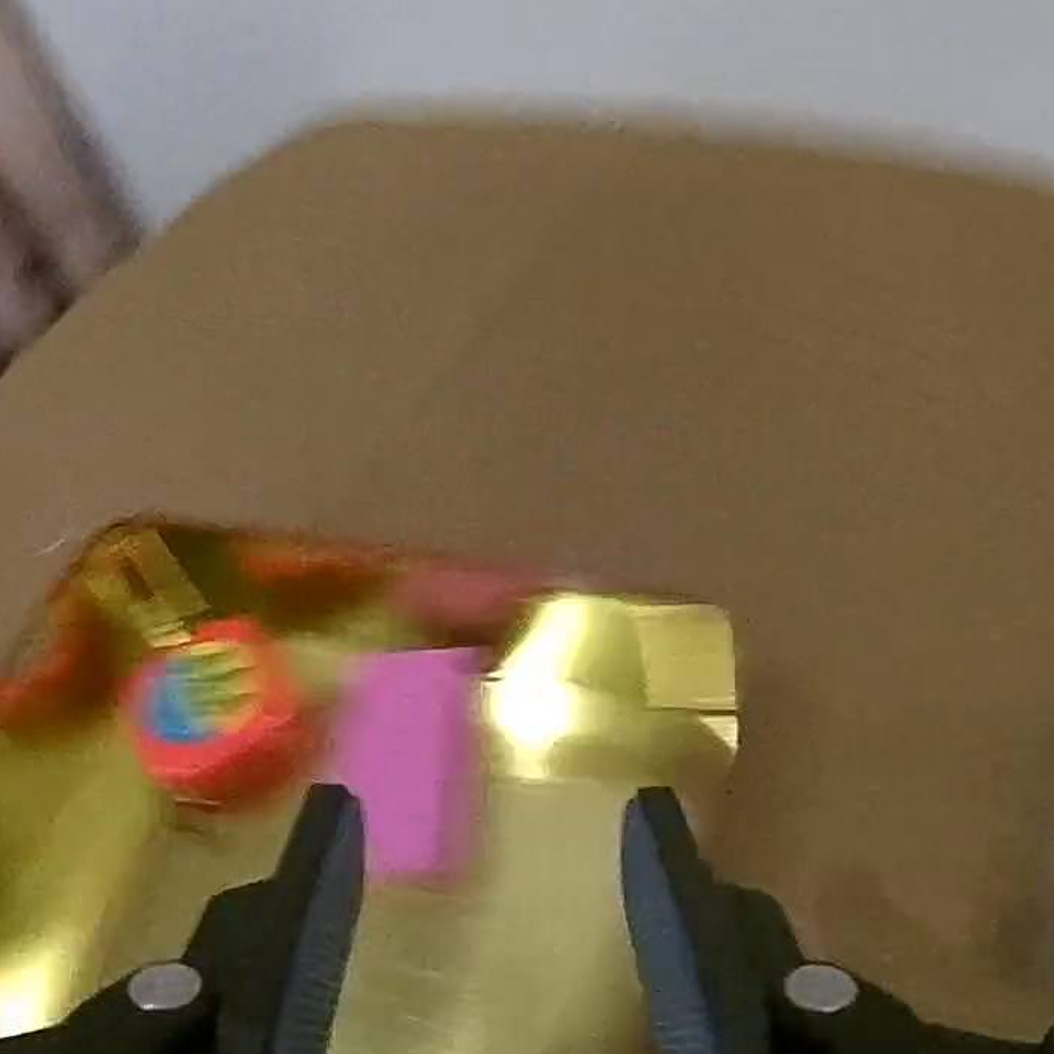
Hauling the pink block at 416,781 over to the tape measure at 212,713, which side of the pink block at 416,781 is the leading side, right or left?
a) left
b) right
a
To slide the pink block at 416,781 until it touches the tape measure at 212,713, which way, left or right, must the pink block at 416,781 be pushed as seen in the image?
a) left
b) right
a
